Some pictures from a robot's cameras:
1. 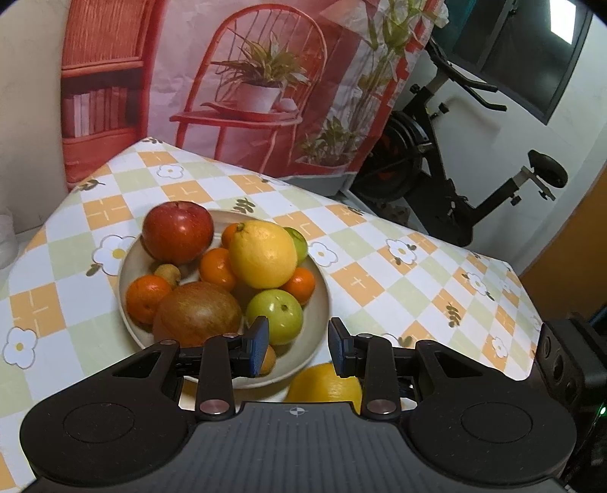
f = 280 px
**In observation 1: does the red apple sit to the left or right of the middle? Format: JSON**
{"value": "left"}

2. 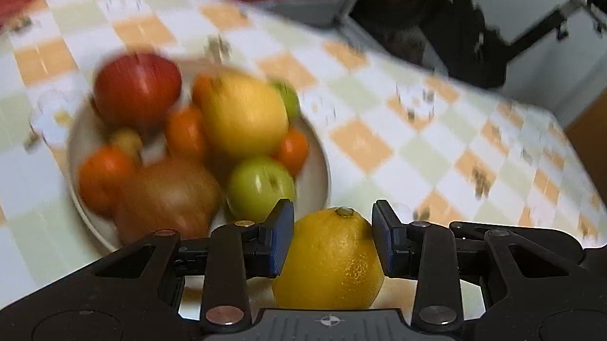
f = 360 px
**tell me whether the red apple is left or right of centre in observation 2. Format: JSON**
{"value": "left"}

